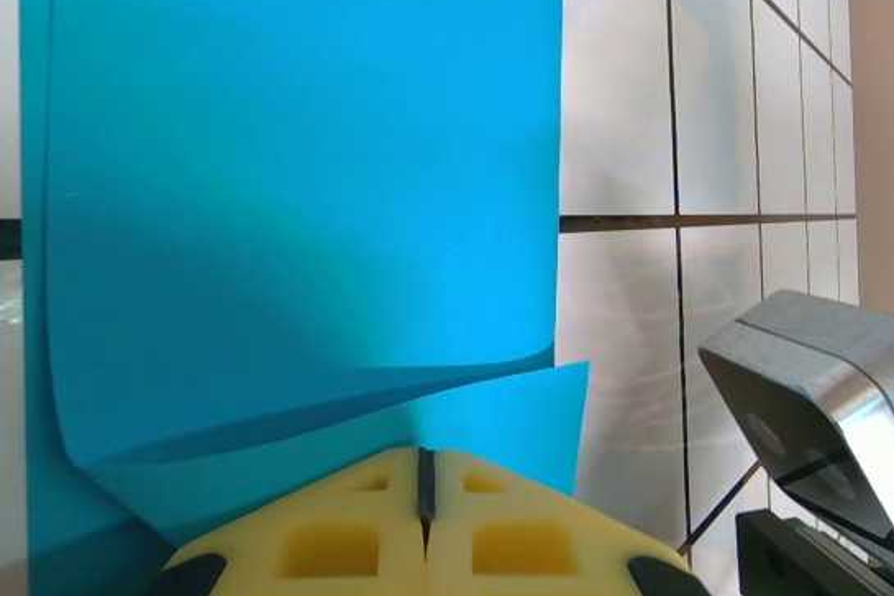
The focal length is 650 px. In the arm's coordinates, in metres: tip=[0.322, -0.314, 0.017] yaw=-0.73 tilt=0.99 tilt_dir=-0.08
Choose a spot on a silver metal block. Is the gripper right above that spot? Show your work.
Silver metal block: pixel (822, 399)
Going straight down, the gripper lands at: (380, 472)
Error right in the picture ≈ 0.047 m
Error up in the picture ≈ 0.010 m
Picture right, in the arm's axes = (cos(yaw), sin(yaw)) = (cos(-0.73), sin(-0.73)) = (0.745, -0.667)
Picture up, in the arm's axes = (-sin(yaw), cos(yaw)) = (0.667, 0.745)
Move = error right × picture right + error up × picture up = 0.047 × (0.745, -0.667) + 0.010 × (0.667, 0.745) = (0.042, -0.024) m
Goal = tip + move = (0.322, -0.314) + (0.042, -0.024) = (0.364, -0.338) m
Distance to move = √(0.042² + (-0.024)²) = 0.048 m
Lined up (within 0.02 m)? 0.048 ≥ 0.02, so no
